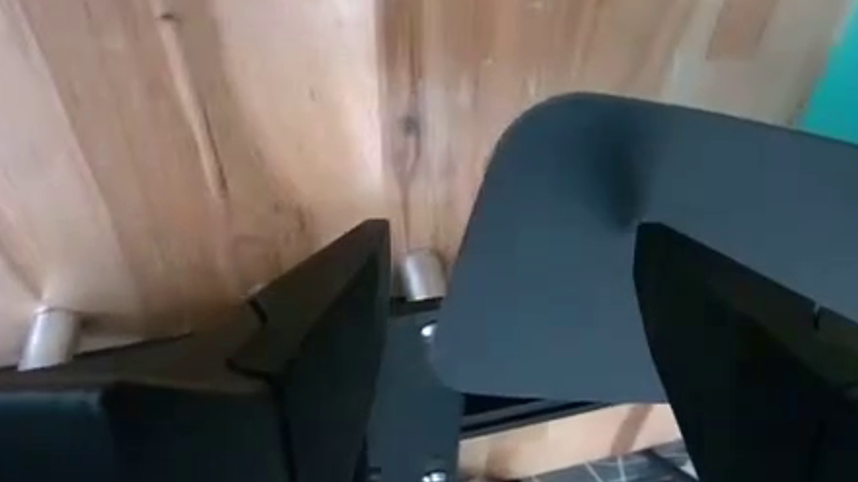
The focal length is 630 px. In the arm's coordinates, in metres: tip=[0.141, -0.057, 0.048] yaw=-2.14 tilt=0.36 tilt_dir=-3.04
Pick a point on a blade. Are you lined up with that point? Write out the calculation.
Blade: at (825, 216)
Going straight down, the gripper lands at: (512, 249)
Offset right in the image ≈ 0.055 m
Offset up in the image ≈ 0.005 m
Image right, in the arm's axes = (cos(yaw), sin(yaw)) = (cos(-2.14), sin(-2.14)) = (-0.539, -0.842)
Image up, in the arm's axes = (-sin(yaw), cos(yaw)) = (0.842, -0.539)
Move = offset right × image right + offset up × image up = 0.055 × (-0.539, -0.842) + 0.005 × (0.842, -0.539) = (-0.025, -0.049) m
Goal = tip + move = (0.141, -0.057) + (-0.025, -0.049) = (0.116, -0.106) m
Length of the move = √((-0.025)² + (-0.049)²) = 0.055 m
Lined up (within 0.02 m)? 0.055 ≥ 0.02, so no
